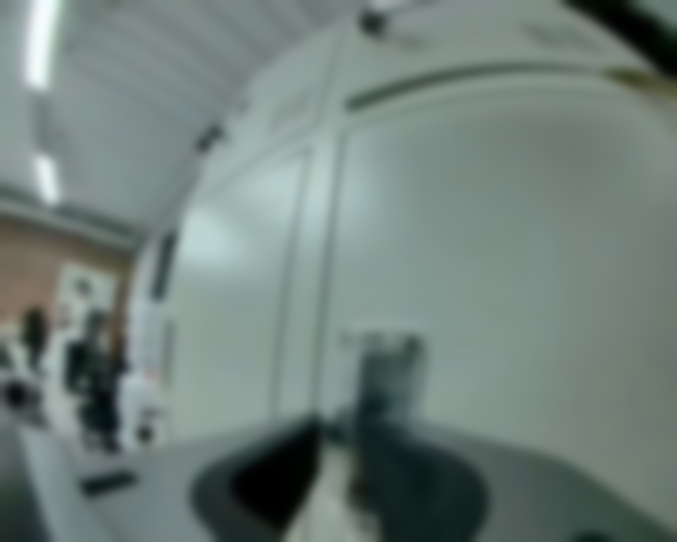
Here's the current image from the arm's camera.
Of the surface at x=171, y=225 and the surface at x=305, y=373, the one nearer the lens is the surface at x=305, y=373.
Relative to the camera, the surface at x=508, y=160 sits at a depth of 84 mm.
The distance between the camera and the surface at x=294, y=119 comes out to 216 mm.
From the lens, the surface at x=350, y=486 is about 80 mm away.
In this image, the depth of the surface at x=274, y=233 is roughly 160 mm.
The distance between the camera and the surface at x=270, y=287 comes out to 143 mm.
